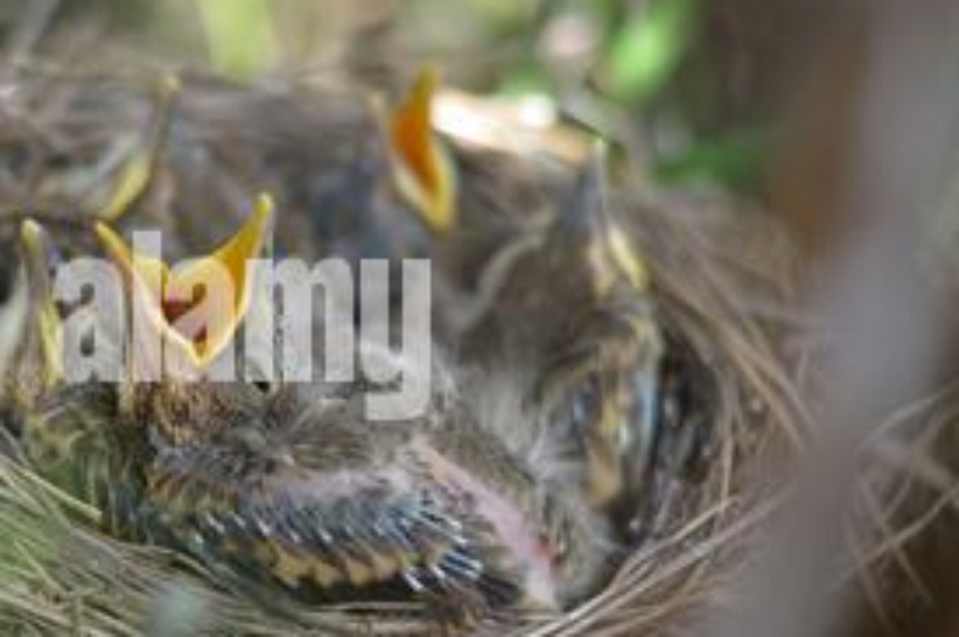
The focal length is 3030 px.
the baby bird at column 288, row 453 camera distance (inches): 14.3
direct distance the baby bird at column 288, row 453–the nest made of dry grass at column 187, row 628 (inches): 1.2
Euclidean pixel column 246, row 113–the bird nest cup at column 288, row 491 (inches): 3.1
